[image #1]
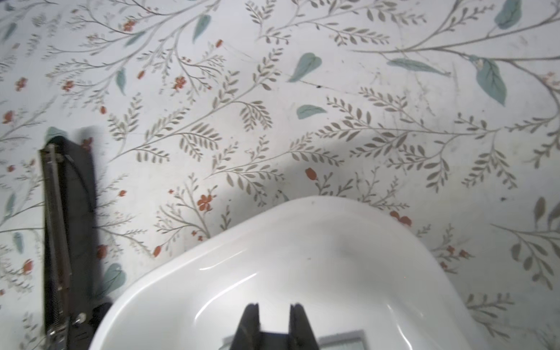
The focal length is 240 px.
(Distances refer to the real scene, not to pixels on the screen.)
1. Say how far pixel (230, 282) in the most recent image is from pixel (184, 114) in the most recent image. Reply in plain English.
Around 5.6 inches, point to point.
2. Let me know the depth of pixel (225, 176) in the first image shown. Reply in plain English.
Maybe 7.6 inches.
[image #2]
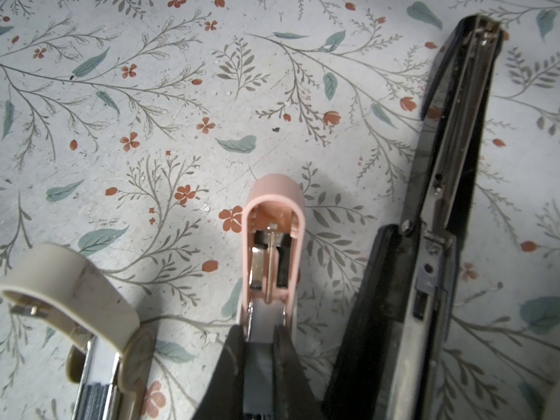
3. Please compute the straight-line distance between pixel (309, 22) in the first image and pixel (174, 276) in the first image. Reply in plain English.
Looks like 8.4 inches.
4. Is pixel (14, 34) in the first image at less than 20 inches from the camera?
yes
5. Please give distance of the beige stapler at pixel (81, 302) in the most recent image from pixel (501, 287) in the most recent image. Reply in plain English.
About 7.6 inches.
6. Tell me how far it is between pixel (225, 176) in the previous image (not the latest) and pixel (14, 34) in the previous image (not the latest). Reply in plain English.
14.3 inches
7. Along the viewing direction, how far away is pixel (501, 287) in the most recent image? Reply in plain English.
Around 5.4 inches.
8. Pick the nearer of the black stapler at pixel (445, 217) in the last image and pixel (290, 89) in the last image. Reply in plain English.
Going with the black stapler at pixel (445, 217) in the last image.
